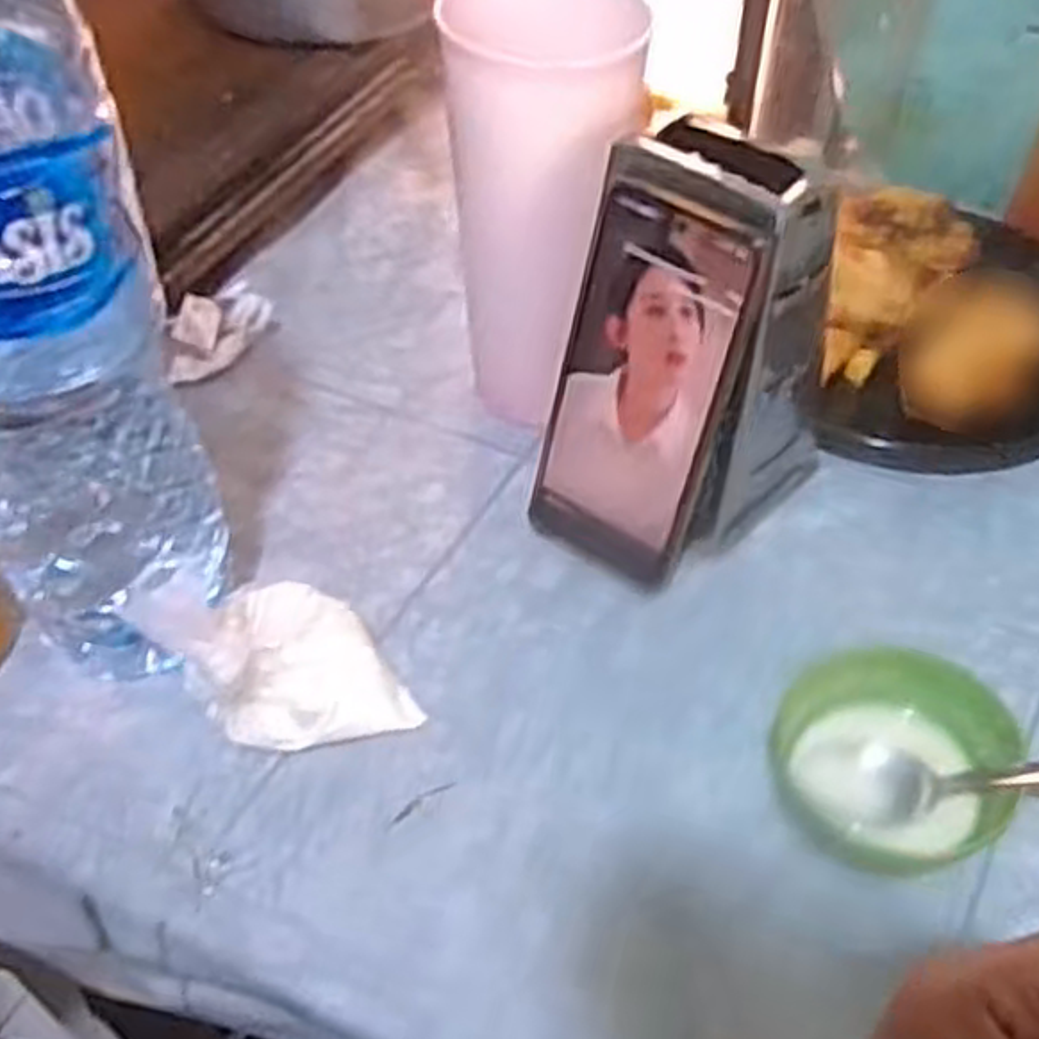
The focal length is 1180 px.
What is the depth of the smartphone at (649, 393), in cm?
50.8
